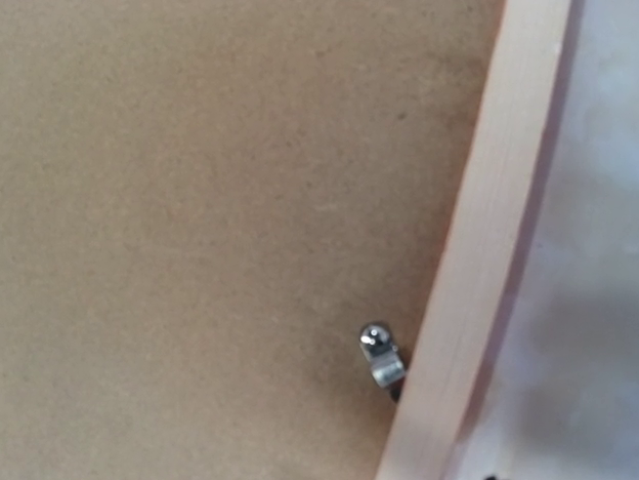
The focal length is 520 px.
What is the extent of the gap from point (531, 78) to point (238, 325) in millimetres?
99

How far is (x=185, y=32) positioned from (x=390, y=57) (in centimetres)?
6.5

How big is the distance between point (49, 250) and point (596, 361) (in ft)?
0.556

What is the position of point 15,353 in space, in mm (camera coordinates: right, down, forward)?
(-108, 40, 168)

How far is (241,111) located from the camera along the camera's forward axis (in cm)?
14.6

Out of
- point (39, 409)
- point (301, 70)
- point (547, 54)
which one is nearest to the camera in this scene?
point (547, 54)

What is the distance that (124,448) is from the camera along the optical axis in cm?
15.2

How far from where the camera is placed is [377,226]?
133 mm

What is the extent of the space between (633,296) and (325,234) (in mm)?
81

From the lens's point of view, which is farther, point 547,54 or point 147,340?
point 147,340

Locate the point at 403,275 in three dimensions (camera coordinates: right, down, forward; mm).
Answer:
(21, 9, 131)

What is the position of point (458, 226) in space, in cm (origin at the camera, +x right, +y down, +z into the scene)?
(3.1, -0.3, 11.6)

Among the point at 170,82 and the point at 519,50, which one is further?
the point at 170,82

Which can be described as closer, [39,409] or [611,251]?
[611,251]

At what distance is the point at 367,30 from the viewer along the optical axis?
13.7cm

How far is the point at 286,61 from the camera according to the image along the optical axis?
0.143 meters

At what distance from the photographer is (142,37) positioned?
15.8 centimetres

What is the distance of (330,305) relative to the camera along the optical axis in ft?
0.446

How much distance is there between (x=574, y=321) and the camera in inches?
4.90

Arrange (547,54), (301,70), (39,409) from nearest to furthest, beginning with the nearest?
(547,54) < (301,70) < (39,409)

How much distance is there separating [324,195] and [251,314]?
1.50 inches

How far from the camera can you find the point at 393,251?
0.132 metres

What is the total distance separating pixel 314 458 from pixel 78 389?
82 millimetres
